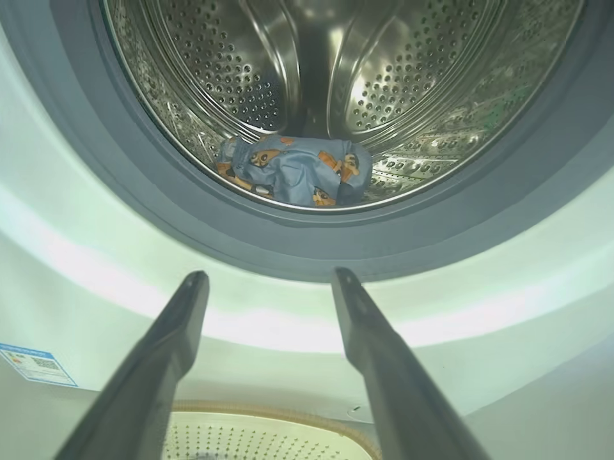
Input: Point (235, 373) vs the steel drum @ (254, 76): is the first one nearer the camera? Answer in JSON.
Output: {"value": true}
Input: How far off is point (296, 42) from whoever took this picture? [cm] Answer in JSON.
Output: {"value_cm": 44.7}
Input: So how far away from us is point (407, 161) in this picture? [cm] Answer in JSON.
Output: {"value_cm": 48.2}
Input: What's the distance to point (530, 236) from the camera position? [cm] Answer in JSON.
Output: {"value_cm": 22.2}
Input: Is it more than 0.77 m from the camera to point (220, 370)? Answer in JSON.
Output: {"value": false}
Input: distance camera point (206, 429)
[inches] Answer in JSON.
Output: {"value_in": 13.2}
